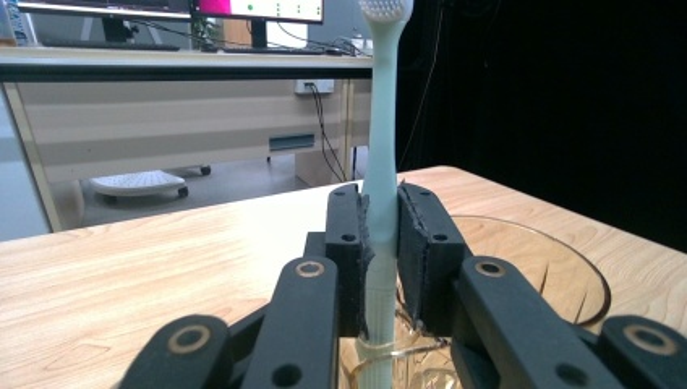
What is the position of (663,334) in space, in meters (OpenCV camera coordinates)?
(0.050, 0.022, 0.055)

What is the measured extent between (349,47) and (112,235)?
1.620 metres

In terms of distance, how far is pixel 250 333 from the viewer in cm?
6.6

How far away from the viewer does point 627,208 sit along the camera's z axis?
100.1cm

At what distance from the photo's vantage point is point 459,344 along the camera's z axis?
75 millimetres

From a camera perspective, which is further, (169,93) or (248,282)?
(169,93)

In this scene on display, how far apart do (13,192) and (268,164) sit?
4.432ft

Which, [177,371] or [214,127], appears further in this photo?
[214,127]

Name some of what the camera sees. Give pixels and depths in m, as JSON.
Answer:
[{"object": "pale toothbrush", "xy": [381, 146], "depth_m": 0.102}]

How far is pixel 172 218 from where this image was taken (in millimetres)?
379

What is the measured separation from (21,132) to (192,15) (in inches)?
31.53

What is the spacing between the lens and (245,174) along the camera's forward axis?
2143mm

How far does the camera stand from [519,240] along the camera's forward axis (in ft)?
0.557

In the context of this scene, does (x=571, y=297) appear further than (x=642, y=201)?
No

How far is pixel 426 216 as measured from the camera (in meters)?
0.088

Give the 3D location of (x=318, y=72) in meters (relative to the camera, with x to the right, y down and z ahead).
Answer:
(-0.085, -0.411, 1.178)

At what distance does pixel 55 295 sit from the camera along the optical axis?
0.256 meters

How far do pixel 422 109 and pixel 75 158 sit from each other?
1.250 meters
